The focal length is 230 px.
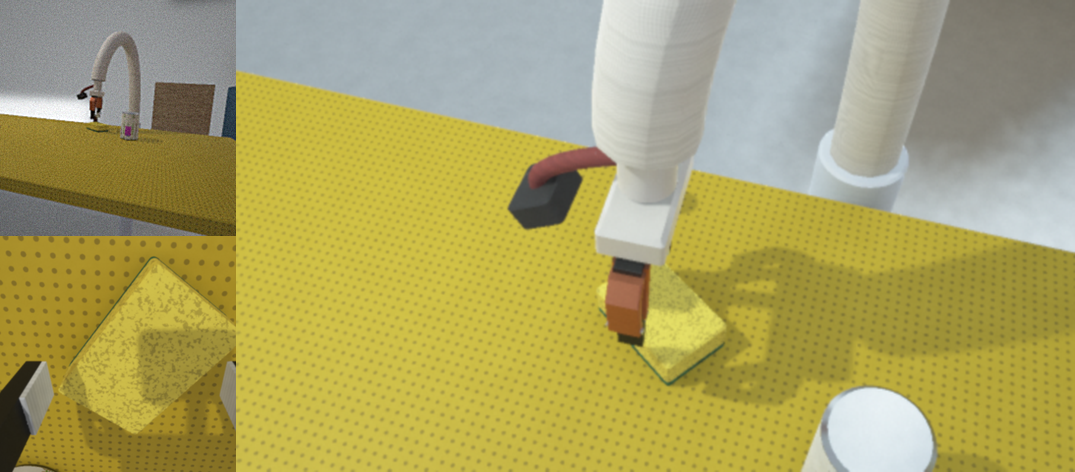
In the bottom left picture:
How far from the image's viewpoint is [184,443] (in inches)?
8.49

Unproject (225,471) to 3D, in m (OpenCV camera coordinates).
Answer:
(0.107, 0.115, 0.232)

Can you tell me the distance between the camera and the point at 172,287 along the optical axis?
0.369 ft

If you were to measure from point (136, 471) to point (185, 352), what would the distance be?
0.163 m

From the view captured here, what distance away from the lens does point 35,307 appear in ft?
0.518

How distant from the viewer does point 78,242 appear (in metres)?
0.135

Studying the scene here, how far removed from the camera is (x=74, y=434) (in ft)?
0.715

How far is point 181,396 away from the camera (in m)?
0.188

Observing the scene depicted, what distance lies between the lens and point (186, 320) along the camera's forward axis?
0.121m

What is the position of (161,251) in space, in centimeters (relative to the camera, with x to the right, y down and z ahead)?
(2.6, -6.0, 13.5)

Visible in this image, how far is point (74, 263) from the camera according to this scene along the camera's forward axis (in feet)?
0.464

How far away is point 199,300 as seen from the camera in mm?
116

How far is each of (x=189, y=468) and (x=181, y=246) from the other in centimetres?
20.6

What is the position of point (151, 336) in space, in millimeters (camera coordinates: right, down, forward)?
(18, -10, 127)
